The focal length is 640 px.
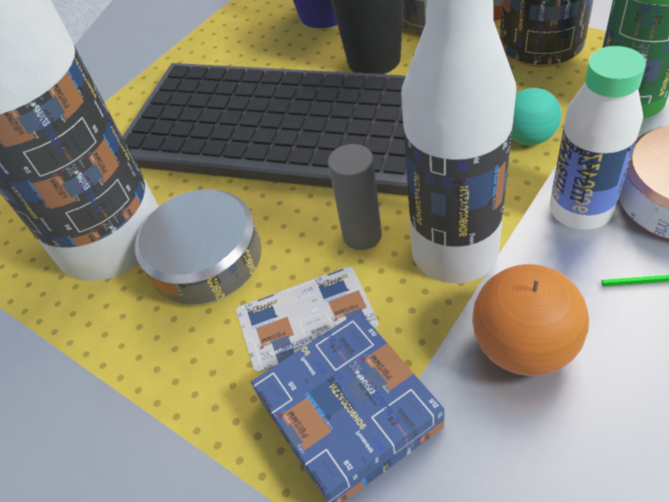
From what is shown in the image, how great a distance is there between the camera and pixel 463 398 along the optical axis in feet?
1.240

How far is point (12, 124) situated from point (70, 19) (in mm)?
1937

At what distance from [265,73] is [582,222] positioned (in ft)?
1.003

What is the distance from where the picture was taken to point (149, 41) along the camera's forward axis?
0.669m

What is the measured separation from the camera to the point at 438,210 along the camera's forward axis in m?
0.376

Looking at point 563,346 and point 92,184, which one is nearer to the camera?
point 563,346

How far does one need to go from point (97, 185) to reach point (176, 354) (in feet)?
0.403

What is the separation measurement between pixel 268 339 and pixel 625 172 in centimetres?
25.5

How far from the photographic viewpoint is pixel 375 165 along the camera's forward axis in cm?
48.4

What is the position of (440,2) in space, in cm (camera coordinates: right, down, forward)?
(4.8, -11.2, 28.9)

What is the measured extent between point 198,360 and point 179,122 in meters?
0.229

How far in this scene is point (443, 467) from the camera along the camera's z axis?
354mm

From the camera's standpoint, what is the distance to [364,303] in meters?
0.428

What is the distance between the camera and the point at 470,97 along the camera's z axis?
1.028 ft

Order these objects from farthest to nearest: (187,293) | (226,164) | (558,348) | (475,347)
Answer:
1. (226,164)
2. (187,293)
3. (475,347)
4. (558,348)

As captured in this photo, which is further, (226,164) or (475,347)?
(226,164)

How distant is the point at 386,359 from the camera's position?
1.212ft

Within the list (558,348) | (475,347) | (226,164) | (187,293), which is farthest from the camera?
(226,164)

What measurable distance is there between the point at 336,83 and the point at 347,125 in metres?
0.055

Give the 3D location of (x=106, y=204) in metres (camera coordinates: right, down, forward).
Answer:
(-0.153, -0.032, 0.429)

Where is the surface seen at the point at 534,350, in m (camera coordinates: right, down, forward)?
(0.108, 0.054, 0.342)

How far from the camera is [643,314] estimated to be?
39.6cm
